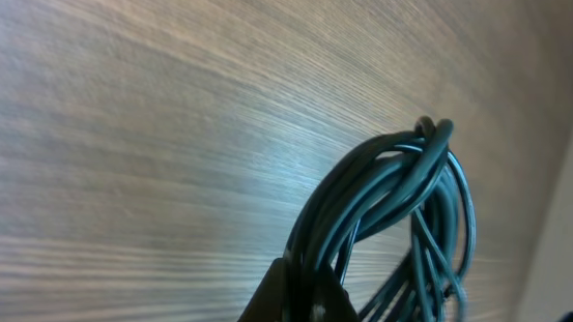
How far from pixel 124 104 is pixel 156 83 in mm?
22

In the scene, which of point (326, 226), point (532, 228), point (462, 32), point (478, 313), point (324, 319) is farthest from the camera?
point (532, 228)

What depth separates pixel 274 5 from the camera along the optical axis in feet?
0.80

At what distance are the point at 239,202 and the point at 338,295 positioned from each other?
0.20 meters

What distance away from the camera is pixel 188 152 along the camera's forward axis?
0.23 m

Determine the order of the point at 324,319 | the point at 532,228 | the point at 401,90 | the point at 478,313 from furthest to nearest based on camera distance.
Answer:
the point at 532,228
the point at 478,313
the point at 401,90
the point at 324,319

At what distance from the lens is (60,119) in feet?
0.61

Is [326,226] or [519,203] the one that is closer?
[326,226]

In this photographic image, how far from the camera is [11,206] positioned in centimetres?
18.1

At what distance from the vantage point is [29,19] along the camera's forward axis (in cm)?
16.9

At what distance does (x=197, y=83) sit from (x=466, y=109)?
35.9 centimetres

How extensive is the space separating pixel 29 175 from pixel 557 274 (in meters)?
0.93

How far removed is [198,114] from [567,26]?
27.79 inches

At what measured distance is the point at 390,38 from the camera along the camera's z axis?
1.045ft

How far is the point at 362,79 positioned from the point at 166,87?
0.18 m

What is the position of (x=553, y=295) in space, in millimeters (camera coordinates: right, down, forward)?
(583, 294, 699)

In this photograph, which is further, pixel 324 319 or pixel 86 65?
pixel 86 65

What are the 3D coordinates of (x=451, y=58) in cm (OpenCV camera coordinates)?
(19.4, -12.1, 38.4)

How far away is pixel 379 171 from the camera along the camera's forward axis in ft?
0.33

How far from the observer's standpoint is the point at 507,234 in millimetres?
603

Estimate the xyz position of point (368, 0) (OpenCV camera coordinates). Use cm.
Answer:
(7.3, -14.3, 29.3)

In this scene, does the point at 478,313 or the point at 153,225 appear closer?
the point at 153,225

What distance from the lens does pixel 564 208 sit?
71.3cm
